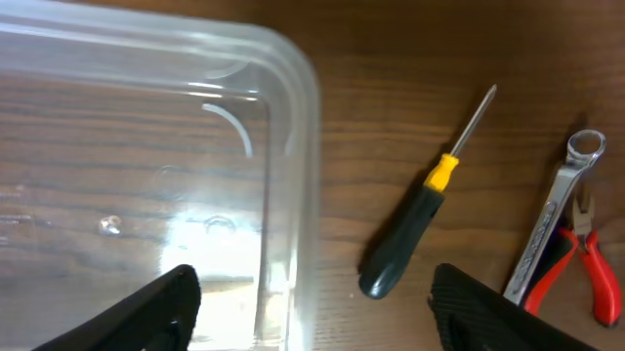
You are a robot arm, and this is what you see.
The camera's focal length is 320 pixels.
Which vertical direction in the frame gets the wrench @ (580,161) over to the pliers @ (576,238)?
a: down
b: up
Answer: a
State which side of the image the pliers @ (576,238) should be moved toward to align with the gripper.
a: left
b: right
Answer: a
